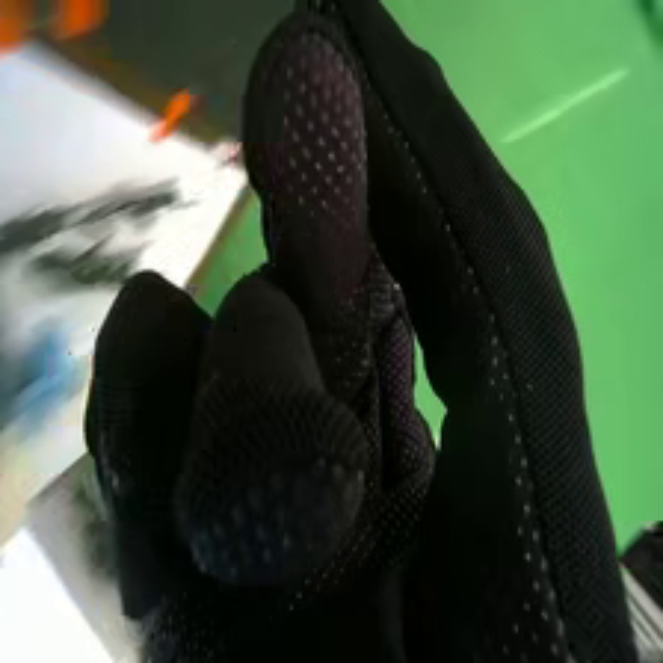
1. How far from the surface at (498, 401) is the surface at (486, 415)? Give it in cm.
0.3 cm
2. So how far away from us is the surface at (436, 202) in this picture? Give it in cm.
6.6 cm
3. So how far away from us is the surface at (472, 356) in this picture? Give it in cm.
6.4 cm
4. What depth would a depth sensor at the camera report for the surface at (501, 190)? Give it in cm.
6.5 cm
5. distance from camera to the surface at (445, 309)? Give it in cm.
6.8 cm
6. camera to the surface at (498, 401) distance pls
Give it in cm.
6.0 cm
